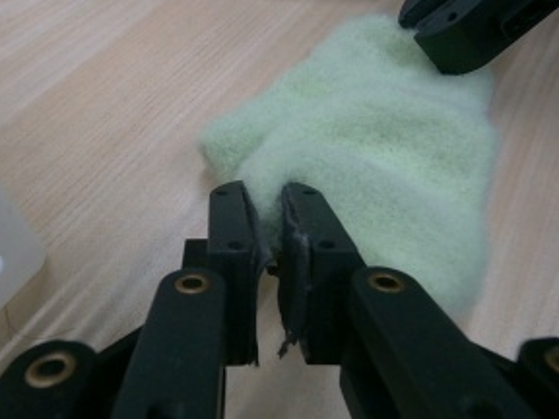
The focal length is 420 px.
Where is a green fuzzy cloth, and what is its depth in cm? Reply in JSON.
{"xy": [367, 127], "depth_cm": 10.8}
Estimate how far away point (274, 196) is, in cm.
10.0
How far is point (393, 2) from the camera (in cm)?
18.8
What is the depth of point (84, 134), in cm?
14.9
